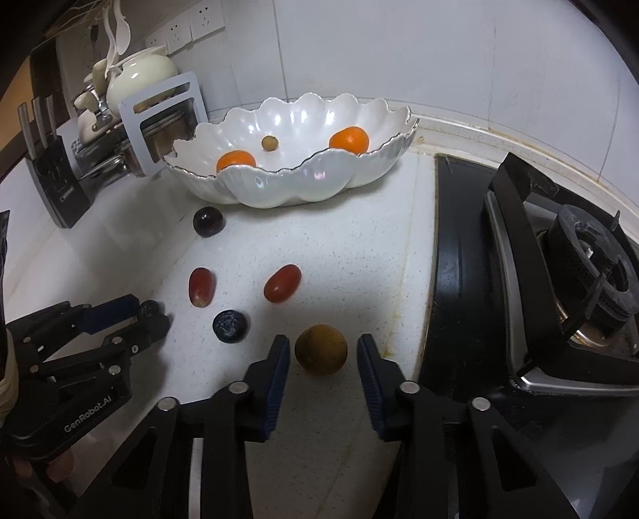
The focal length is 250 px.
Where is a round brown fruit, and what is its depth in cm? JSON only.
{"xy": [320, 346], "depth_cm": 11.3}
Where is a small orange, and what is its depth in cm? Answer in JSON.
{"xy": [351, 139], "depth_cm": 23.5}
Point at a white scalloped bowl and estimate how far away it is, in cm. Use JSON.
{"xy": [302, 172], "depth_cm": 15.4}
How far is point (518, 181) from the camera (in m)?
0.16
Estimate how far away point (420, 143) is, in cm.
32.1
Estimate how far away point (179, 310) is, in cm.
16.2
